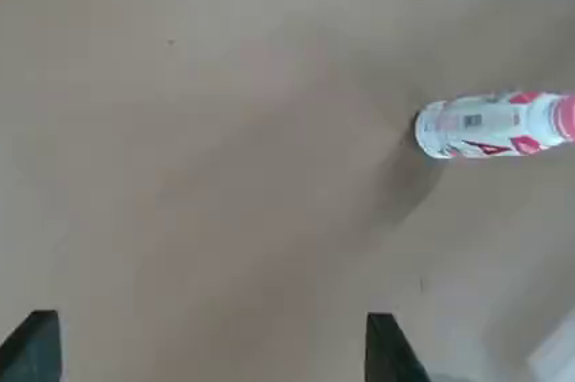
The straight-line distance between the gripper tips and the bottle at (497, 125) is 42 centimetres.
